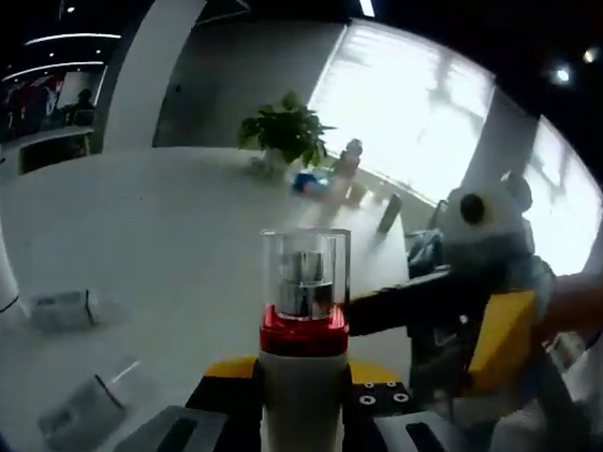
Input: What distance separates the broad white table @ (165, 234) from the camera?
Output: 33.1 centimeters
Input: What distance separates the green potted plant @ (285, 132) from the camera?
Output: 86.7 centimeters
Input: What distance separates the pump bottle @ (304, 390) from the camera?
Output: 7.5 centimeters
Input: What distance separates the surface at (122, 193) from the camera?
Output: 40.2 centimeters
